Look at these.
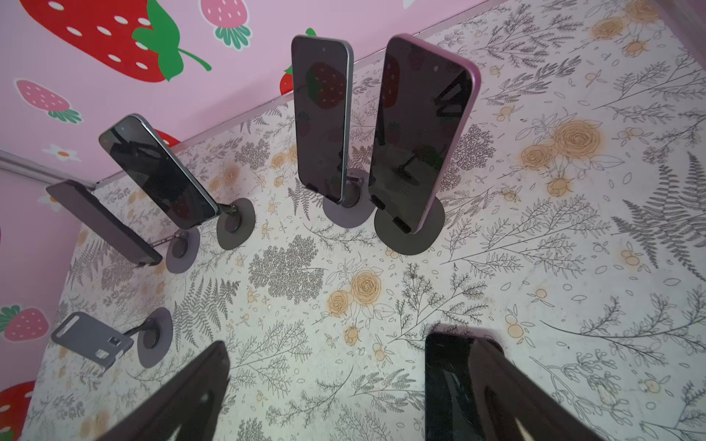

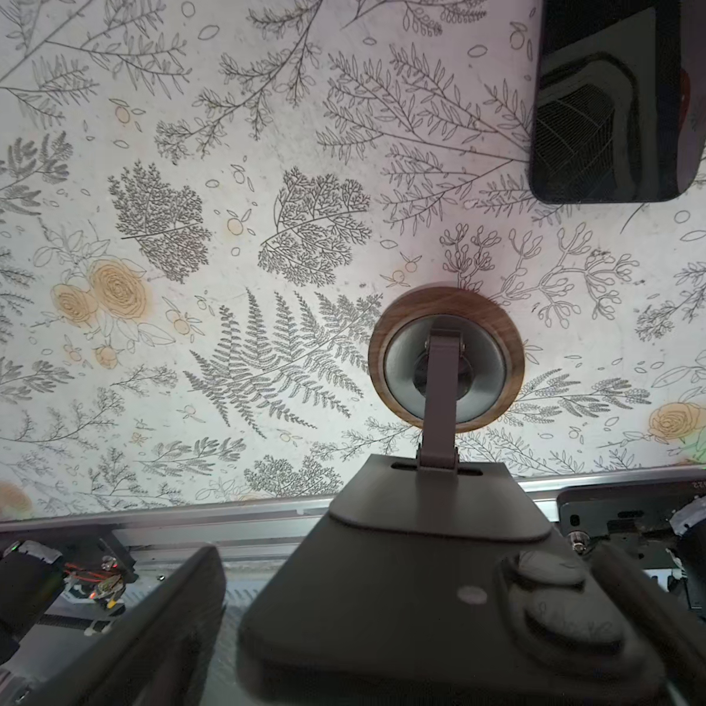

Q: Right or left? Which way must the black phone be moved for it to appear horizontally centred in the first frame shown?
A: right
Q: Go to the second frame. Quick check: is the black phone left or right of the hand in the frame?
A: right
